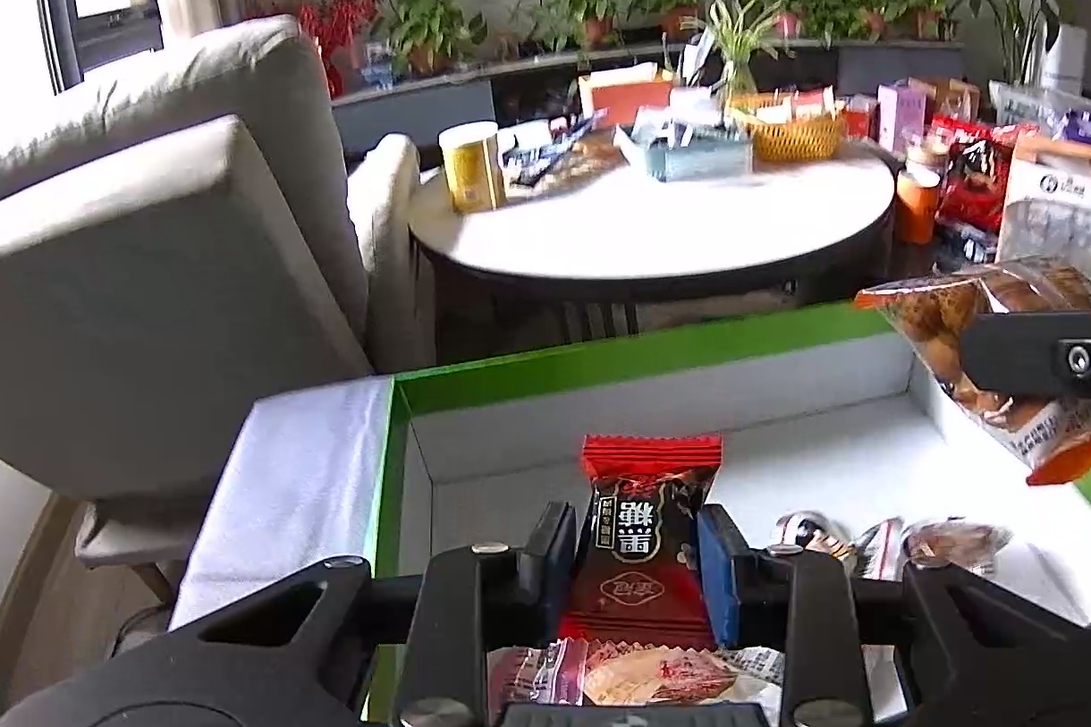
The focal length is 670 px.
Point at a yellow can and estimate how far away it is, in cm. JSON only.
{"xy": [471, 165], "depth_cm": 90.3}
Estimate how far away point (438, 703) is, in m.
0.06
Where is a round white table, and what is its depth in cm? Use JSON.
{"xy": [648, 222], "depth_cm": 84.6}
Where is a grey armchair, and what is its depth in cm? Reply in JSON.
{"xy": [139, 231], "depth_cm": 39.4}
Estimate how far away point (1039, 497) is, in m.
0.26
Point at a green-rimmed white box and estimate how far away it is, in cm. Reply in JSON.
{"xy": [630, 356], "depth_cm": 31.4}
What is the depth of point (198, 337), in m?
0.52
